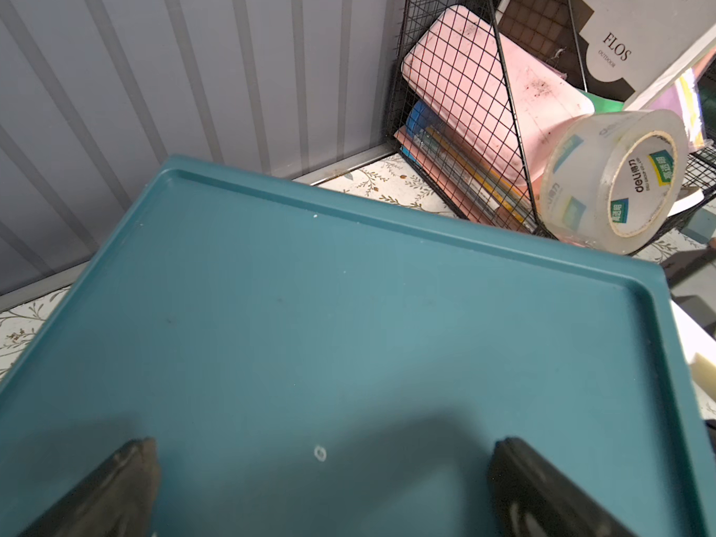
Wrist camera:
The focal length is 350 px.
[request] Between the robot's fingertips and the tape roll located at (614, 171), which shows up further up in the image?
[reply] the tape roll located at (614, 171)
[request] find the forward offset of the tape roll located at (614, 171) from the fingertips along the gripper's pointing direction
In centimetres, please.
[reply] about 20.3 cm
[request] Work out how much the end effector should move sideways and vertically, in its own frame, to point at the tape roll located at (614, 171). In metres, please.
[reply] 0.225 m right and 0.021 m up
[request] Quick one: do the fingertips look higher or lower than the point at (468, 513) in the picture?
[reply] higher
